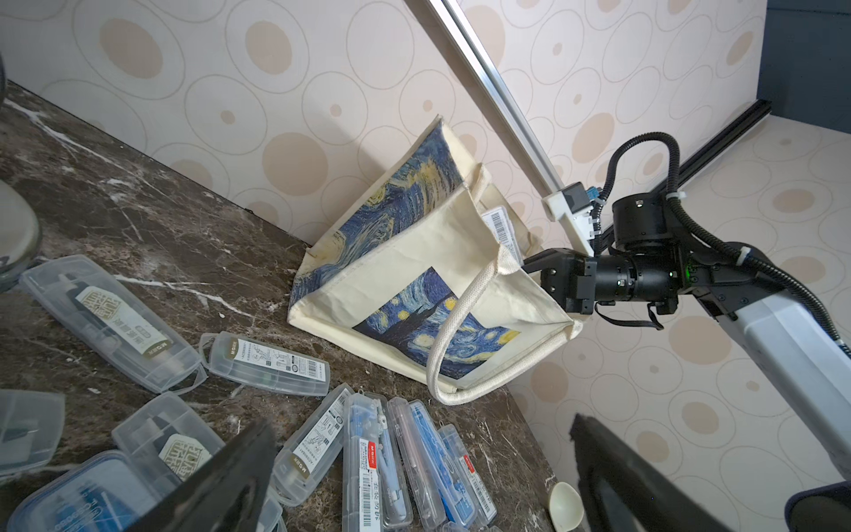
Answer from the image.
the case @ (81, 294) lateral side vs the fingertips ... Left
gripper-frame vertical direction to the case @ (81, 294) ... Down
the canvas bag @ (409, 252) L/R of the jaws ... Left
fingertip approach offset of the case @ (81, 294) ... 133 mm
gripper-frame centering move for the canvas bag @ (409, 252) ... Left by 14 mm, down by 52 mm
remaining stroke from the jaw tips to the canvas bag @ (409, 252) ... 246 mm
